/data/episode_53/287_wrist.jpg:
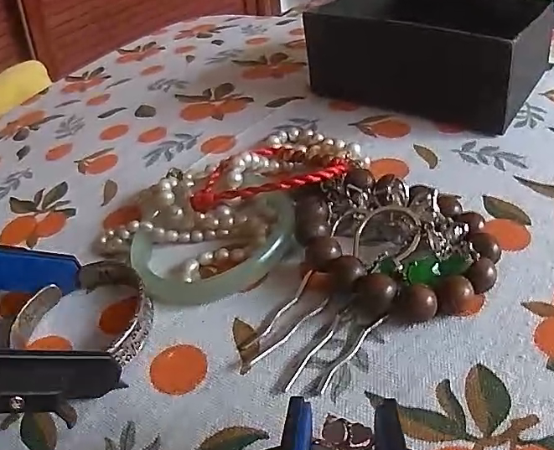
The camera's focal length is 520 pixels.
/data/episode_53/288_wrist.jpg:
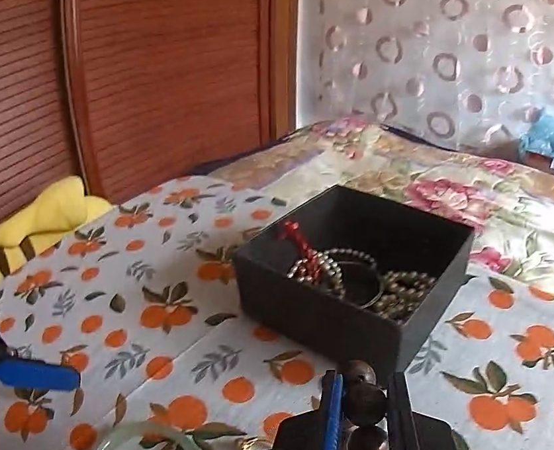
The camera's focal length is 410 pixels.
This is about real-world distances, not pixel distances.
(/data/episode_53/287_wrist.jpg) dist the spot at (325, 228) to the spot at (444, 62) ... 127 mm
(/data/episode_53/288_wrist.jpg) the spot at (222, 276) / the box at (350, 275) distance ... 110 mm
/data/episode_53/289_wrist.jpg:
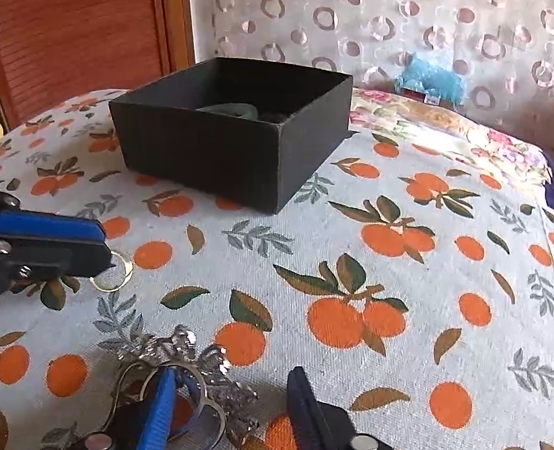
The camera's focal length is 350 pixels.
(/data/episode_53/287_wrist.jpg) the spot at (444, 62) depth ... 257 mm
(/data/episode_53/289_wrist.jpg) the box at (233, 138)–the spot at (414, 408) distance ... 153 mm
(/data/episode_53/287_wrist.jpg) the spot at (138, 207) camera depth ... 255 mm
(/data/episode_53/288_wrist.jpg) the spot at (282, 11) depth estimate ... 2075 mm
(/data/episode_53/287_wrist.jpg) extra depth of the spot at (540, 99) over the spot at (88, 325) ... 104 mm
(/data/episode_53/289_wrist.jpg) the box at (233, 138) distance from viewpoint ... 180 mm
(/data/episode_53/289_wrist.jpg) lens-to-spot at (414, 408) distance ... 115 mm
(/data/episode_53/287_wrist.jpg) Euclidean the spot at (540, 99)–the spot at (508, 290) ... 184 mm
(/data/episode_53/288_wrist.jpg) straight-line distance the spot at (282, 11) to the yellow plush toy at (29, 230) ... 1918 mm
